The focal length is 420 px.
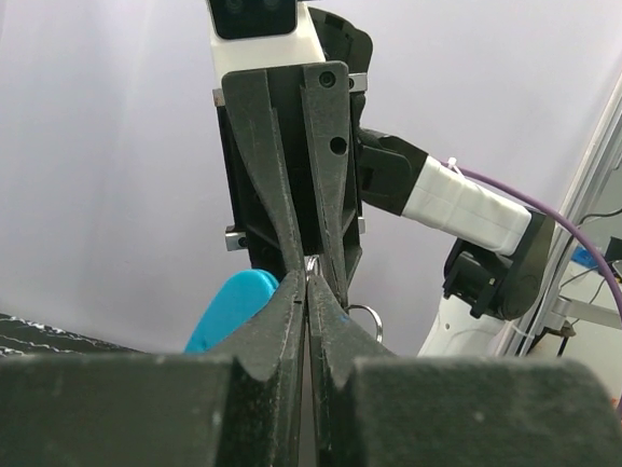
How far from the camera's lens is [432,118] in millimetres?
725

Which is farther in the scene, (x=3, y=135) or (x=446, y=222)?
(x=3, y=135)

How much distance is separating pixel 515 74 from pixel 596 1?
165 mm

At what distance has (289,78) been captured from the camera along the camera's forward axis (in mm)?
202

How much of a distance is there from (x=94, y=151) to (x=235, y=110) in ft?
2.120

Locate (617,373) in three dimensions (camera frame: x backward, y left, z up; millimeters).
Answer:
(-2473, -1813, -830)

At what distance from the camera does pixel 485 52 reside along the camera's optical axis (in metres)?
0.700

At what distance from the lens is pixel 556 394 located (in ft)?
0.105

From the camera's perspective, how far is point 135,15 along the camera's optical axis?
2.230 feet

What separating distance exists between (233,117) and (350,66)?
0.138 metres

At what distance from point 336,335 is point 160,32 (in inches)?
28.97

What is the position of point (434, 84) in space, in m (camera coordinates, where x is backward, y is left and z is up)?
(-0.712, -0.211, 0.253)

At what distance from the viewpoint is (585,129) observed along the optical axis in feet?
2.385

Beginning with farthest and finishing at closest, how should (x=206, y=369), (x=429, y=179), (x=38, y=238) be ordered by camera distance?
(x=38, y=238)
(x=429, y=179)
(x=206, y=369)

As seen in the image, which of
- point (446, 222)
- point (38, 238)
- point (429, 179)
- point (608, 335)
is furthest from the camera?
point (608, 335)

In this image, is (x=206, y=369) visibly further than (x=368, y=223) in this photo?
No

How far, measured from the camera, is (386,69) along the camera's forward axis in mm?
708

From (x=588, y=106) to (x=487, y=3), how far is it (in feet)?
0.812

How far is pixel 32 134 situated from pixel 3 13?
19.5 cm

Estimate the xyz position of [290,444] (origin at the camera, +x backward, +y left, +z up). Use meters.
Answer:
(-0.065, 0.003, -0.033)

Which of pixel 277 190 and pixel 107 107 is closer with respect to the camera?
pixel 277 190

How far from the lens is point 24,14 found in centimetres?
68.8

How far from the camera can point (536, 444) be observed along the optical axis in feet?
0.098
